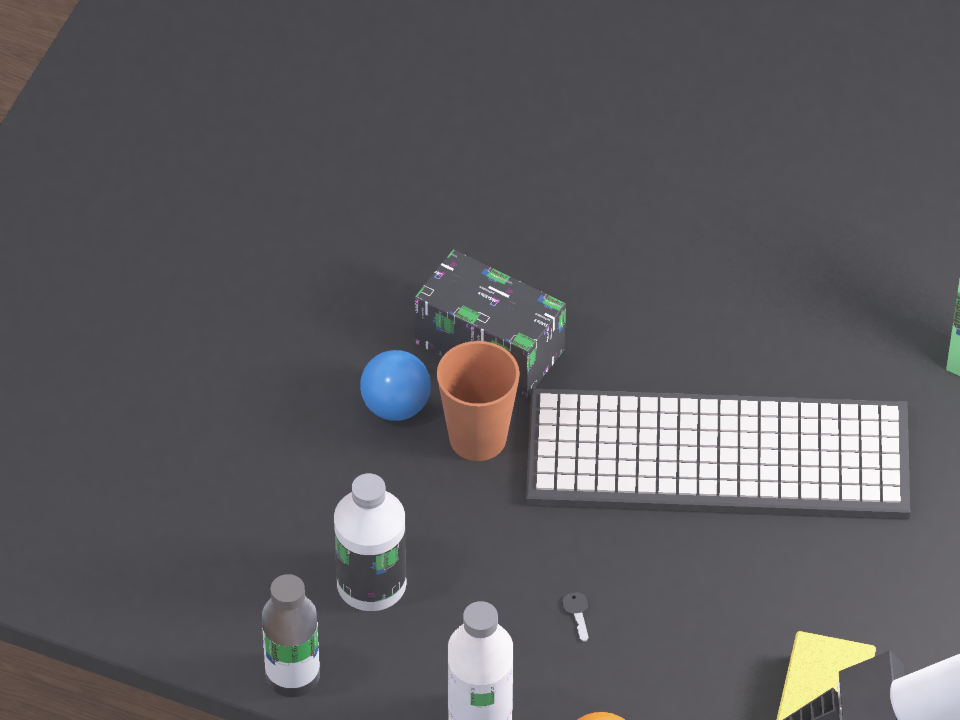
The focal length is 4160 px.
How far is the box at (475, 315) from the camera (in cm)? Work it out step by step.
Physical size ≈ 14.7 cm
Opposite edges: (421, 289), (558, 356)
Apparent size = √((558 - 421)² + (356 - 289)²) = 153 px
Distance from the camera = focal length · physical size / apparent size = 4160 · 14.7 / 153 = 399.7 cm
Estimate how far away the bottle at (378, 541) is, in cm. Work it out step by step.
Physical size ≈ 6.3 cm
Opposite edges: (335, 543), (405, 541)
Apparent size = √((405 - 335)² + (543 - 541)²) = 70 px
Distance from the camera = focal length · physical size / apparent size = 4160 · 6.3 / 70 = 374.4 cm
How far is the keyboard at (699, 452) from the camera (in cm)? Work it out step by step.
Physical size ≈ 35.7 cm
Opposite edges: (528, 446), (908, 460)
Apparent size = √((908 - 528)² + (460 - 446)²) = 380 px
Distance from the camera = focal length · physical size / apparent size = 4160 · 35.7 / 380 = 390.8 cm
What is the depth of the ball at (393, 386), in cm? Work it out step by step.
Physical size ≈ 6.5 cm
Opposite edges: (371, 409), (419, 361)
Apparent size = √((419 - 371)² + (409 - 361)²) = 68 px
Distance from the camera = focal length · physical size / apparent size = 4160 · 6.5 / 68 = 397.6 cm
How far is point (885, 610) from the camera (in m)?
3.819
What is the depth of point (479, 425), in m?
3.867
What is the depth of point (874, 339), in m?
4.014
